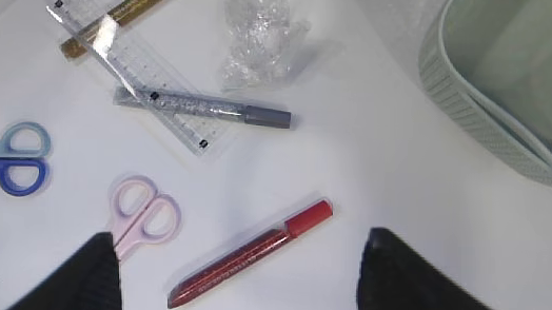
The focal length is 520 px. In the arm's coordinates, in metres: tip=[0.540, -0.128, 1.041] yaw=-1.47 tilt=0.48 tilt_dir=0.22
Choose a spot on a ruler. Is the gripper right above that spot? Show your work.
Ruler: at (129, 77)
Where the gripper would land: (251, 187)
Offset right in the image ≈ -0.090 m
Offset up in the image ≈ 0.081 m
Image right, in the arm's axes = (cos(yaw), sin(yaw)) = (cos(-1.47), sin(-1.47)) = (0.101, -0.995)
Image up, in the arm's axes = (-sin(yaw), cos(yaw)) = (0.995, 0.101)
Move = offset right × image right + offset up × image up = -0.090 × (0.101, -0.995) + 0.081 × (0.995, 0.101) = (0.072, 0.098) m
New position = tip + move = (0.540, -0.128) + (0.072, 0.098) = (0.612, -0.030) m
Length of the move = √(0.072² + 0.098²) = 0.122 m
Lined up (within 0.02 m)? 0.122 ≥ 0.02, so no
